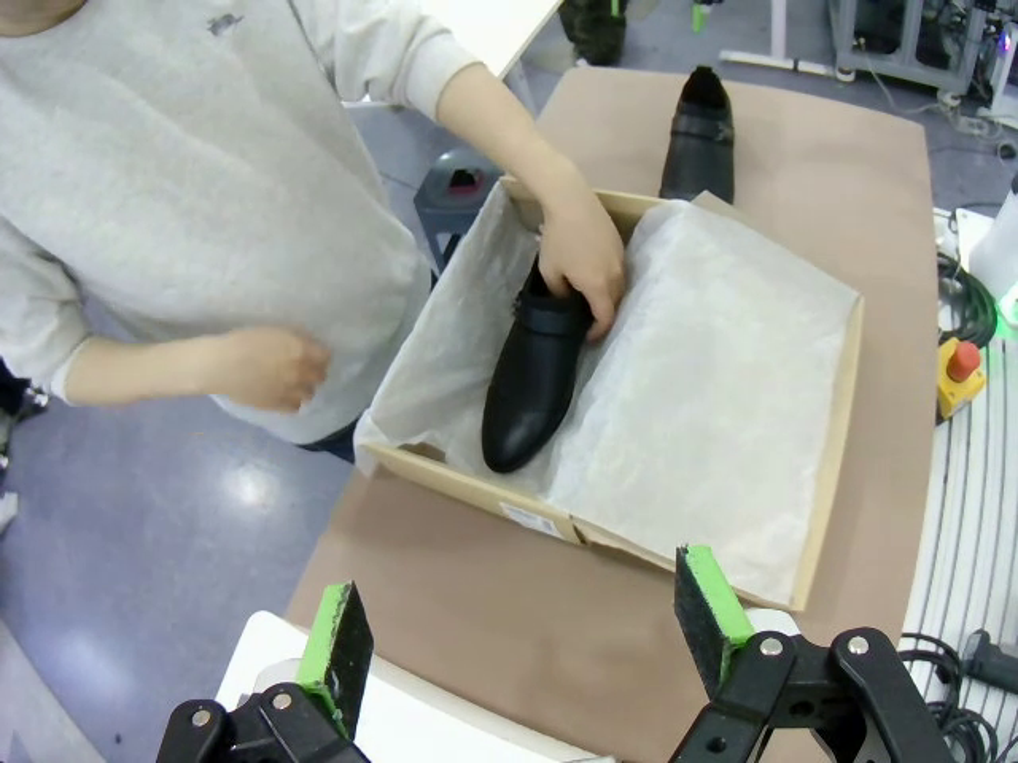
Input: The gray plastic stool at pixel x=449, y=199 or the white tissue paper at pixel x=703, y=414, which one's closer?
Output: the white tissue paper
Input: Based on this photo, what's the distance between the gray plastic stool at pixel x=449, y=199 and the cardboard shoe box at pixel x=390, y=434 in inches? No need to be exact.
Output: approximately 44 inches
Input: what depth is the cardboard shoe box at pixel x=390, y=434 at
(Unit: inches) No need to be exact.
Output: approximately 21 inches
